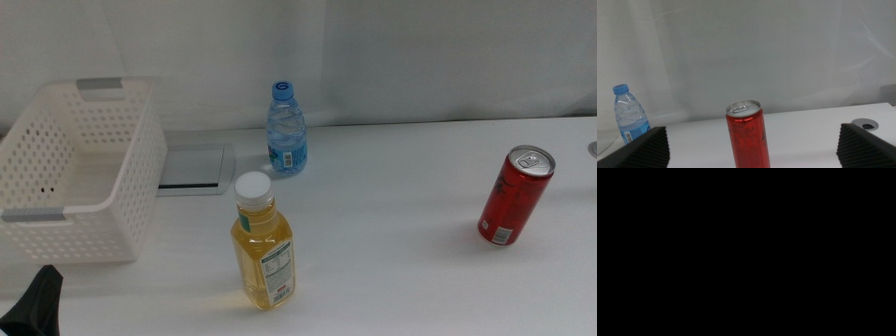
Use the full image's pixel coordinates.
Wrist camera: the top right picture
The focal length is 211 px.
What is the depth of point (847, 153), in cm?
11.0
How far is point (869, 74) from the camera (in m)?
0.583
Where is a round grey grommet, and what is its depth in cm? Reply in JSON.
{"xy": [864, 123], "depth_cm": 48.7}
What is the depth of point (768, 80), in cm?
59.0
